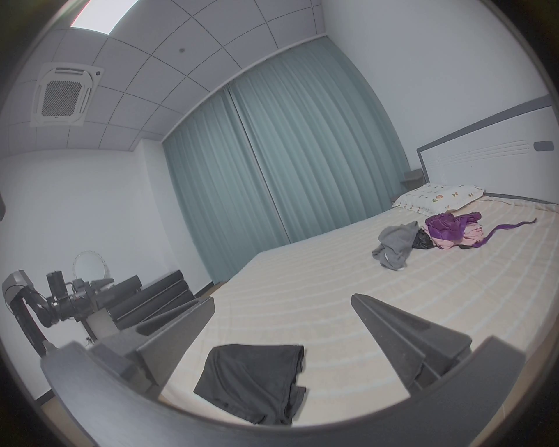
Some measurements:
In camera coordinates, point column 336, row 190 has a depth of 5.4 ft.
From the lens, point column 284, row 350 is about 1.1 ft away.
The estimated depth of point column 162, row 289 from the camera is 5.5 ft.
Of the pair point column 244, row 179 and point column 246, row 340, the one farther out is point column 244, row 179.
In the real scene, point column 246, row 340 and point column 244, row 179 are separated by 6.0 ft, point to point.
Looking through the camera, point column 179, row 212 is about 7.6 ft away.
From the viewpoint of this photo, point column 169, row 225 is 6.8 ft away.
